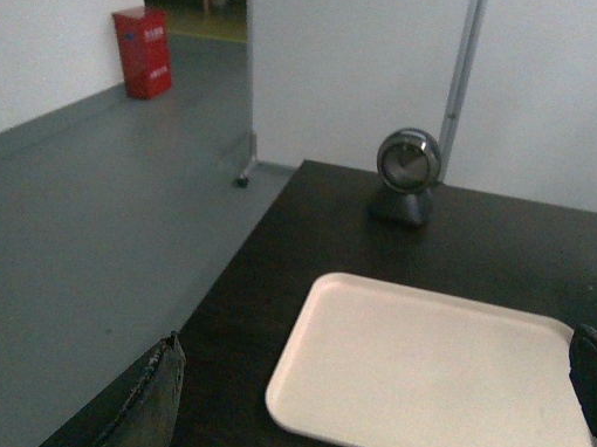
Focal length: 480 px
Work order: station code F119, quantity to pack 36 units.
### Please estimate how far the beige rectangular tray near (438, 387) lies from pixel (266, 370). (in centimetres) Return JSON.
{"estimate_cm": 16.8}

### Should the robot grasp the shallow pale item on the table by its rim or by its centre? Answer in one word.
Rim

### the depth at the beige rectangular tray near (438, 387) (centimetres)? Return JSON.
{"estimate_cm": 43.8}

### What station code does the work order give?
The station code is F119.

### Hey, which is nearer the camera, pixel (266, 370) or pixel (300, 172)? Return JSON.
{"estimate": "pixel (266, 370)"}

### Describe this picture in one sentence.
A pale, shallow rectangular tray lies on a dark tabletop with a round-faced dark and silver object behind it, next to a white partition and a grey floor with a red box in the distance.

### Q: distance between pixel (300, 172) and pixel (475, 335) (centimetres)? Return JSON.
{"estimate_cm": 42.5}

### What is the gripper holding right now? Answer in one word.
Nothing

